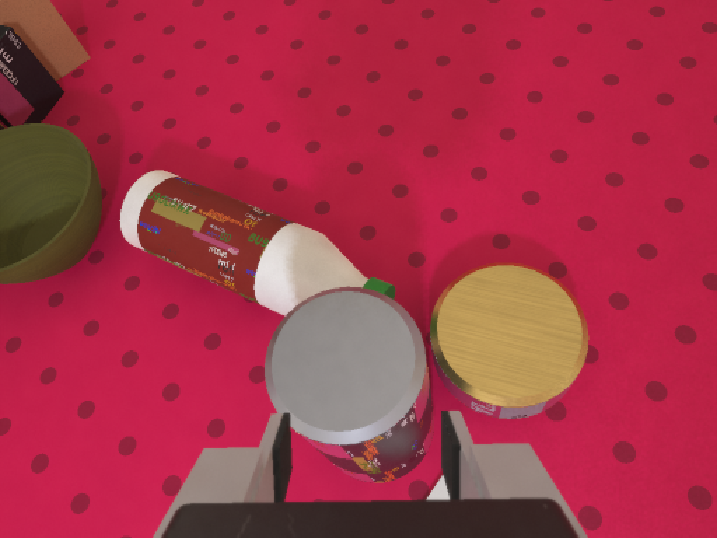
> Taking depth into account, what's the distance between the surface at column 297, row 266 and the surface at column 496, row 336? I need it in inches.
approximately 4.6 in
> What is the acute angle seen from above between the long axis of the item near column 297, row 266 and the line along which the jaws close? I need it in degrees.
approximately 29 degrees
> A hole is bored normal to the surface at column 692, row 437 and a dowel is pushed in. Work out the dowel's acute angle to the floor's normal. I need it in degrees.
approximately 0 degrees
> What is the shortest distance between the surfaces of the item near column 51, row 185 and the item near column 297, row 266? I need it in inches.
approximately 0.8 in
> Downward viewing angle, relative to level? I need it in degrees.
approximately 62 degrees
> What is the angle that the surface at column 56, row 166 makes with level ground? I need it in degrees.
approximately 61 degrees
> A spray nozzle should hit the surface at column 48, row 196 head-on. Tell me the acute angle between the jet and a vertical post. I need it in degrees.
approximately 52 degrees
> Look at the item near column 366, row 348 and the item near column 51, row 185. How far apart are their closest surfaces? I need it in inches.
approximately 7.2 in
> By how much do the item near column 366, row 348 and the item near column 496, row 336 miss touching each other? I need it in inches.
approximately 0.5 in
